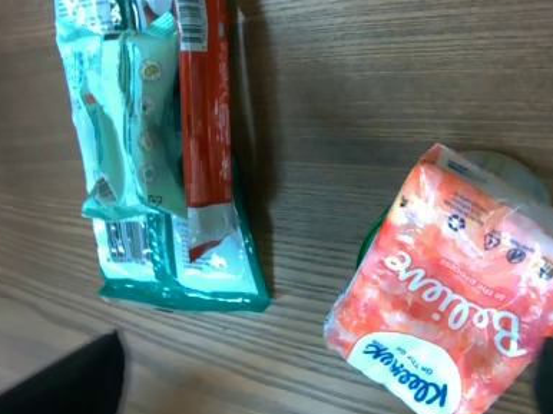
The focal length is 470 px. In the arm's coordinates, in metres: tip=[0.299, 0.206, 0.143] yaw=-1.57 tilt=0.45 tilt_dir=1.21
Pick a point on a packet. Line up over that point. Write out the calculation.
Packet: pixel (479, 274)
Spot straight below the gripper: (392, 272)
Offset right in the picture ≈ 0.023 m
Offset up in the picture ≈ 0.005 m
Picture right, in the arm's axes = (cos(yaw), sin(yaw)) = (cos(-1.57), sin(-1.57)) = (0.001, -1.000)
Picture up, in the arm's axes = (-sin(yaw), cos(yaw)) = (1.000, 0.001)
Move = offset right * picture right + offset up * picture up = 0.023 * (0.001, -1.000) + 0.005 * (1.000, 0.001) = (0.005, -0.023) m
Goal = tip + move = (0.299, 0.206) + (0.005, -0.023) = (0.304, 0.183) m
Length of the move = sqrt(0.005^2 + (-0.023)^2) = 0.024 m
Lined up before the move (within 0.02 m)? 0.024 >= 0.02, so no
